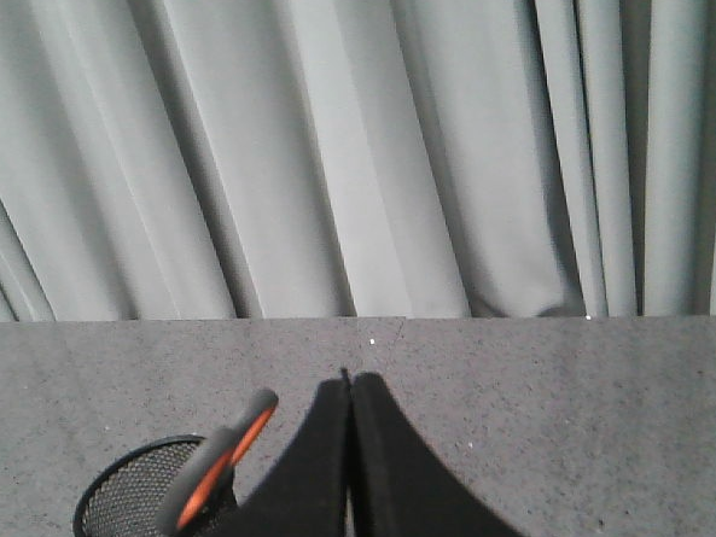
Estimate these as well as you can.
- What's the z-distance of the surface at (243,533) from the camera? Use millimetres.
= 66
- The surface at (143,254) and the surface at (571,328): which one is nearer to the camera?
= surface at (571,328)
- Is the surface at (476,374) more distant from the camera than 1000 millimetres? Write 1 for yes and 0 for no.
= 0
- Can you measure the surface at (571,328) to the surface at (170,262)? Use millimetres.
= 454
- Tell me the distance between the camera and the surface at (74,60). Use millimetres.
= 664
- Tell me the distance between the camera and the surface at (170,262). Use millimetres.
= 707
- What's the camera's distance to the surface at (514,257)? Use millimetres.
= 636
